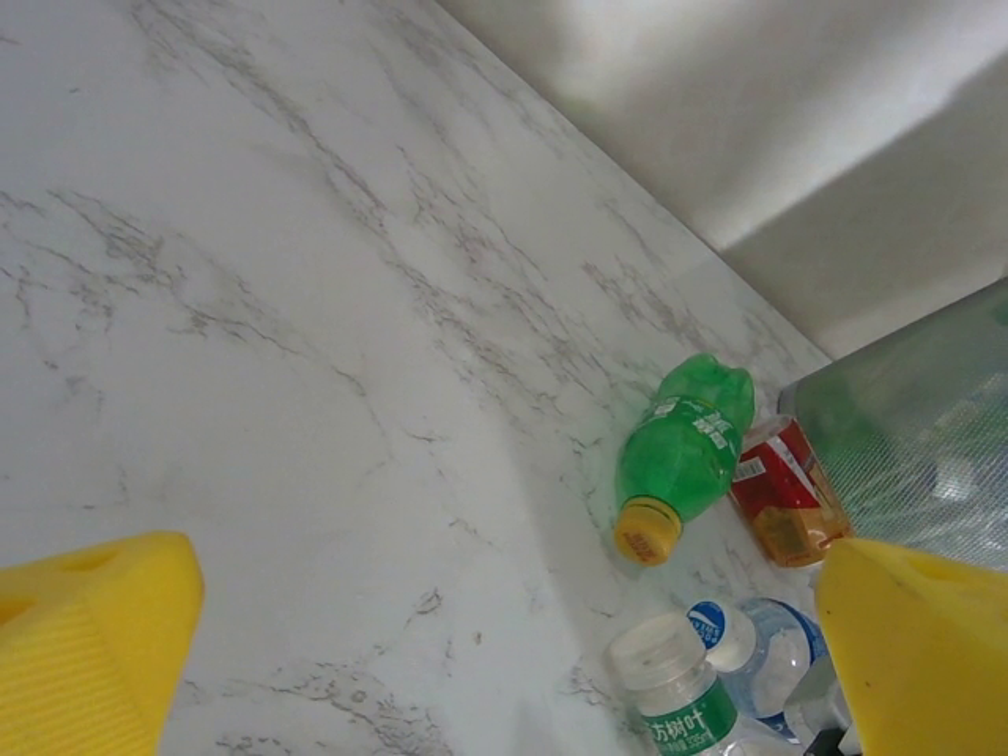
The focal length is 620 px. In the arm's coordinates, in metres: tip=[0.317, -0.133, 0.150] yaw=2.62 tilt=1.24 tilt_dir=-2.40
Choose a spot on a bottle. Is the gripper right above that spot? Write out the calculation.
Bottle: pixel (678, 463)
Going straight down, the gripper lands at: (194, 671)
Error right in the picture: about 0.201 m
Error up in the picture: about 0.119 m
Picture right, in the arm's axes = (cos(yaw), sin(yaw)) = (cos(2.62), sin(2.62)) = (-0.867, 0.498)
Picture up, in the arm's axes = (-sin(yaw), cos(yaw)) = (-0.498, -0.867)
Move = error right * picture right + error up * picture up = 0.201 * (-0.867, 0.498) + 0.119 * (-0.498, -0.867) = (-0.234, -0.003) m
Target = tip + move = (0.317, -0.133) + (-0.234, -0.003) = (0.083, -0.136) m
Distance to move = sqrt((-0.234)^2 + (-0.003)^2) = 0.234 m
Lined up (within 0.02 m)? 0.234 >= 0.02, so no
